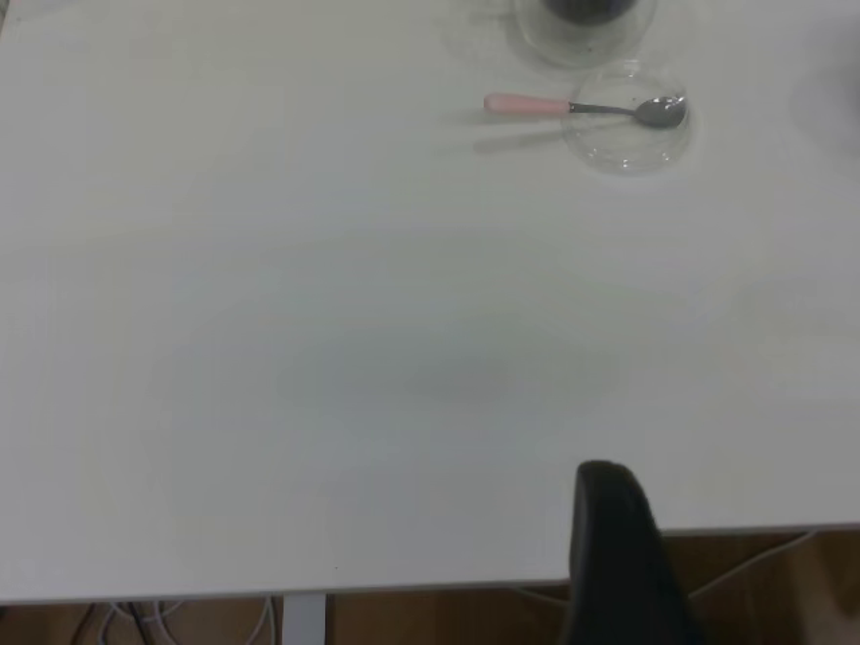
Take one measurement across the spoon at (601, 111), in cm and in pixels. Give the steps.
Real size ~ 13.6 cm
Endpoints: (485, 109), (684, 113)
Size in pixels = sqrt((684 - 485)**2 + (113 - 109)**2) = 199 px
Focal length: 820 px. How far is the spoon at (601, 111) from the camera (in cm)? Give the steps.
Distance = focal length * real size / size in pixels = 820 * 13.6 / 199 = 56.0 cm
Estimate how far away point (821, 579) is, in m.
1.137
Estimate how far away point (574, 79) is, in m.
0.589
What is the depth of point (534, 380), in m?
0.492
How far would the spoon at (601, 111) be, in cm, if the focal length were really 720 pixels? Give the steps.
Distance = focal length * real size / size in pixels = 720 * 13.6 / 199 = 49.2 cm
